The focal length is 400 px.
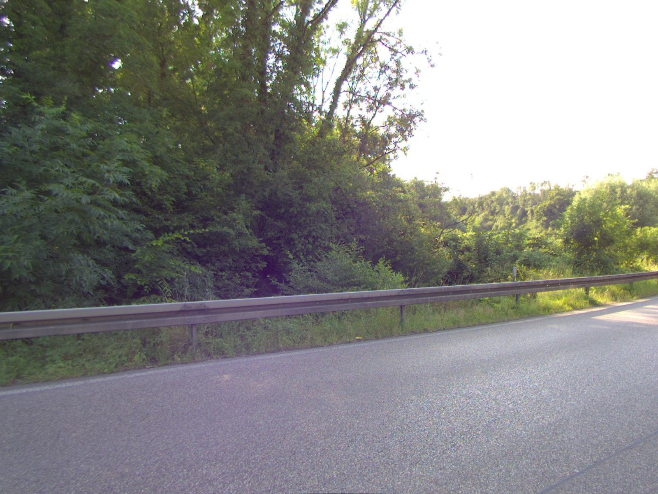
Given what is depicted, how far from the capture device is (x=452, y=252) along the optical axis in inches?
876

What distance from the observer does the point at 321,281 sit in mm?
11504

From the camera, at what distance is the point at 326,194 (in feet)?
59.6

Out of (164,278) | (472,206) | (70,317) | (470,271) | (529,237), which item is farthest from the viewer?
(529,237)

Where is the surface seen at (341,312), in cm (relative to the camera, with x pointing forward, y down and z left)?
(806, 125, -26)

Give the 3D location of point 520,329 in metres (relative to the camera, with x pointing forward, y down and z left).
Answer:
(7.62, 1.52, -3.67)

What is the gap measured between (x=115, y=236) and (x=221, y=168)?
602cm

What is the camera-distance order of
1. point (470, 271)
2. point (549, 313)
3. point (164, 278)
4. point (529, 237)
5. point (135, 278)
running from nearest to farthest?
point (135, 278) → point (164, 278) → point (549, 313) → point (470, 271) → point (529, 237)

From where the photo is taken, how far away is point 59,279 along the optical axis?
235 inches

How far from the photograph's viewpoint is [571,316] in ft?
29.9

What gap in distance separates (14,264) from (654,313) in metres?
12.8

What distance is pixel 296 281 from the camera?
11476mm

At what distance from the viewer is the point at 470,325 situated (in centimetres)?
800

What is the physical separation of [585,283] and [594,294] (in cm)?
78

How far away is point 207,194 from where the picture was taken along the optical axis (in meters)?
13.0

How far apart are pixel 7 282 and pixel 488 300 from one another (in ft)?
31.2

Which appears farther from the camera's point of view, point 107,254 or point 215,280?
point 215,280

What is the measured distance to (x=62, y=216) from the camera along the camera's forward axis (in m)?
5.79

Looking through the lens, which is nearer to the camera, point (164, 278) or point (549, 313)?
point (164, 278)

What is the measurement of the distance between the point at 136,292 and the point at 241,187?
280 inches

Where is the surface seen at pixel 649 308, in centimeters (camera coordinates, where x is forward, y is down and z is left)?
(1040, 156, -847)

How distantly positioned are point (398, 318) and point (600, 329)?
12.7ft

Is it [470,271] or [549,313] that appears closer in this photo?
[549,313]
